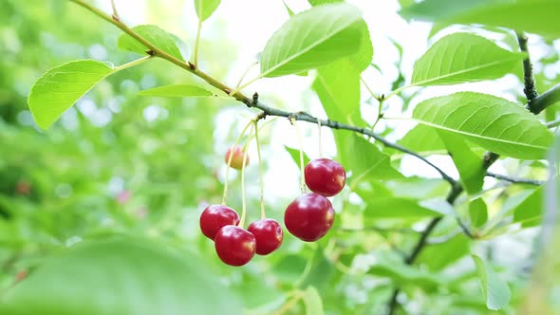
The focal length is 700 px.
In camera coordinates, the cluster of cherries has a depth of 29.3cm.
Measured from the camera, the cherry stem seen at (x=243, y=180) is 29.9cm away.
The direct distance between the cherry stem seen at (x=243, y=180) and the cherry seen at (x=309, y=216) works out to 3.9cm.
By my estimate, the cherry seen at (x=309, y=216) is 27.6cm from the camera.
The estimated depth of the spot at (x=330, y=27) from the camera is 24.4cm.
The camera is separated from the green leaf seen at (x=488, y=123) by 27.8cm.
